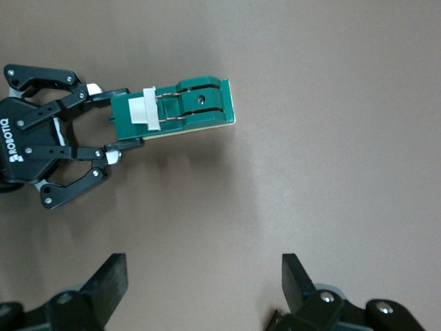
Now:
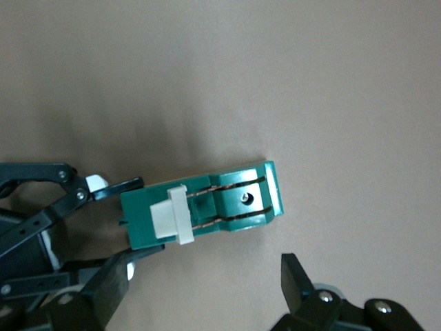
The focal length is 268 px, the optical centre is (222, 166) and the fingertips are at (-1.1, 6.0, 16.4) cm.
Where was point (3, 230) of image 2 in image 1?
[27, 111]
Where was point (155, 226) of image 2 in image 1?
[131, 114]
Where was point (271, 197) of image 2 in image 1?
[223, 106]
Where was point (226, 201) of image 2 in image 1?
[184, 100]
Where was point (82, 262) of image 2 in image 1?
[82, 146]
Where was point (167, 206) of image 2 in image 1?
[140, 100]
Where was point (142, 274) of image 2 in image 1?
[127, 168]
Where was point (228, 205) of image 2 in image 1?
[185, 103]
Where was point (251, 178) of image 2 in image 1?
[204, 83]
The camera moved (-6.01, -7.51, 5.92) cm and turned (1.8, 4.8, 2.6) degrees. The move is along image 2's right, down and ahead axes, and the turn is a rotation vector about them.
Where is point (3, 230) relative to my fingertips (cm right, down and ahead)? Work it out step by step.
Match in image 1: (27, 111)
Lens distortion: small
Without the rotation = (27, 111) rotated by (-1.8, -4.8, -2.6) degrees = (-11, 126)
Disparity in y = 126 - 230 = -104 px
Pixels from centre = 126 - 166 = -40 px
Depth = (focal length * move down - pixels from centre * move ahead) / disparity = (268 * (-7.51) - (-40) * 5.92) / (-104) = (-2012.68 - (-236.8)) / (-104) = -1775.88 / (-104) = 17.1 cm
Right of the camera: about -14.2 cm
Down from the camera: about 4.1 cm
Offset = (right, down, depth) - fingertips = (-14.2, 4.1, 17.1) - (-1.1, 6.0, 16.4) = (-13.1, -1.9, 0.7) cm
Would the fingertips close on that exact spot? no
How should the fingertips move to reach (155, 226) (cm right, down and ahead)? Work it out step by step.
Match in image 1: (131, 114)
Lens distortion: small
Without the rotation = (131, 114) rotated by (-1.8, -4.8, -2.6) degrees = (104, 126)
Disparity in y = 126 - 226 = -100 px
Pixels from centre = 126 - 166 = -40 px
Depth = (focal length * move down - pixels from centre * move ahead) / disparity = (268 * (-7.51) - (-40) * 5.92) / (-100) = (-2012.68 - (-236.8)) / (-100) = -1775.88 / (-100) = 17.8 cm
Right of the camera = (x - centre x) * depth / focal length = (155 - 222) * 17.8 / 268 = -4.5 cm
Down from the camera = (y - centre y) * depth / focal length = (226 - 166) * 17.8 / 268 = 4.0 cm
Offset = (right, down, depth) - fingertips = (-4.5, 4.0, 17.8) - (-1.1, 6.0, 16.4) = (-3.4, -2.0, 1.4) cm
Would the fingertips close on that exact spot? no
